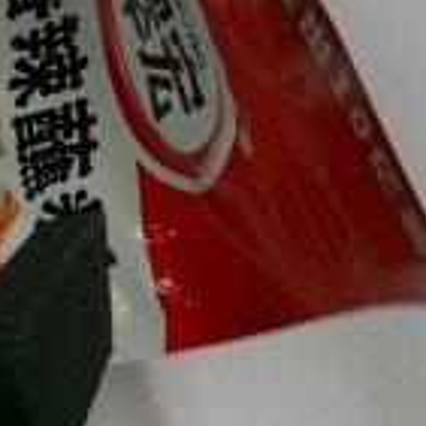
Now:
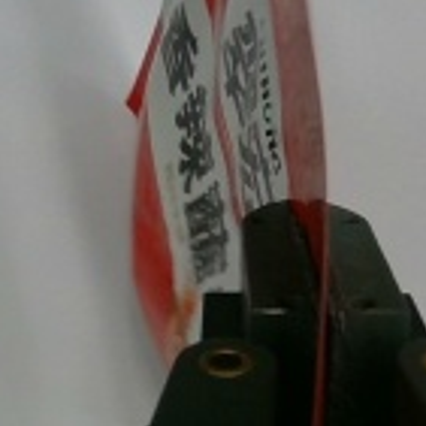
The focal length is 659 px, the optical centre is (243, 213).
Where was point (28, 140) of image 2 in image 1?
out of view
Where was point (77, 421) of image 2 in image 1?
out of view
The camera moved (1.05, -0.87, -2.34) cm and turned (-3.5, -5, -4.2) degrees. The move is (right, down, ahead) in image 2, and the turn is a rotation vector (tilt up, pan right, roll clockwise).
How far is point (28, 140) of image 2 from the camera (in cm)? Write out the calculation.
Match in image 1: out of view, so can't triangulate
Estimated depth ≈ 28.4 cm
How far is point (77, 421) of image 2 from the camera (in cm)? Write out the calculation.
Match in image 1: out of view, so can't triangulate
Estimated depth ≈ 25.4 cm
